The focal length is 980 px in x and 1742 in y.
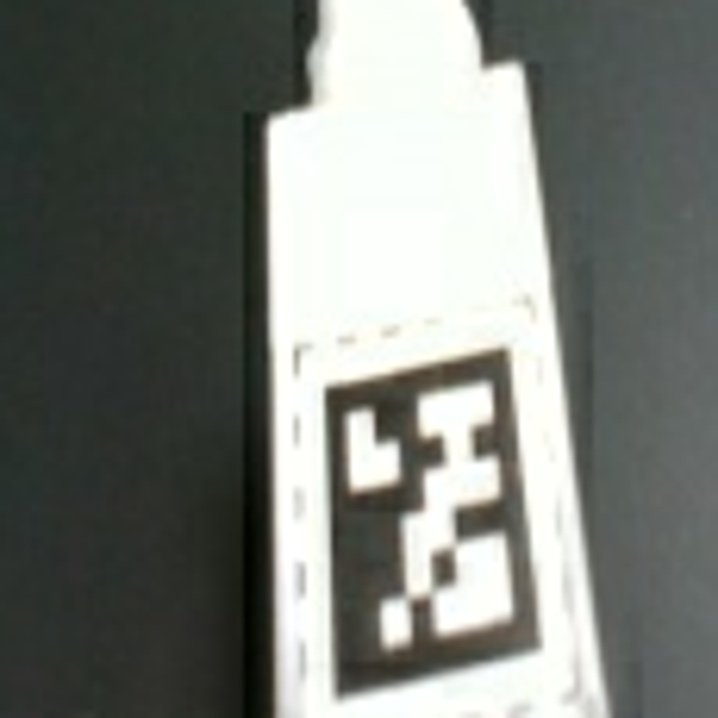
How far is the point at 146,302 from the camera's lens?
14.7cm

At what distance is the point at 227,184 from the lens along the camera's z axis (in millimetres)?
153

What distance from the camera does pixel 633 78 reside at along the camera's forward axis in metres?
0.15

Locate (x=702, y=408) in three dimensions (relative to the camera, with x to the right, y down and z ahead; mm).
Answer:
(47, 4, 131)

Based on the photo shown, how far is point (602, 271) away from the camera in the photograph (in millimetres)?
139

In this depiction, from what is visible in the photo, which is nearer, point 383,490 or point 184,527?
point 383,490

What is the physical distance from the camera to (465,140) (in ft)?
0.36

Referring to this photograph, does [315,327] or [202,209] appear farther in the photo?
[202,209]

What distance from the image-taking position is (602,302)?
5.43 inches

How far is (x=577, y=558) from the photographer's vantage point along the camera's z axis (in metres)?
0.09

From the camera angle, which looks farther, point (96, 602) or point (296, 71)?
point (296, 71)

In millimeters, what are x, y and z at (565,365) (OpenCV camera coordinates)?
(29, 1, 135)

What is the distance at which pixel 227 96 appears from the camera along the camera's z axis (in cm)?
15.8

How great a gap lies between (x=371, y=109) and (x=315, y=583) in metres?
0.04

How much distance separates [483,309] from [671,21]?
2.71 inches

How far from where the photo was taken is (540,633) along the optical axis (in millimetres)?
90

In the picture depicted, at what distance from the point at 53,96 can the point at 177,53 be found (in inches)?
0.78

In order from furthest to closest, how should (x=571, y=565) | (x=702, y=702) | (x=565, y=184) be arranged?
1. (x=565, y=184)
2. (x=702, y=702)
3. (x=571, y=565)

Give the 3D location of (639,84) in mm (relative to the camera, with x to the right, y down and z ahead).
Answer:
(44, -24, 150)

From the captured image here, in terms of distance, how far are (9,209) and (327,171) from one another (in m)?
0.07

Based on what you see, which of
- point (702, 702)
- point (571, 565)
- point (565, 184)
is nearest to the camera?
point (571, 565)
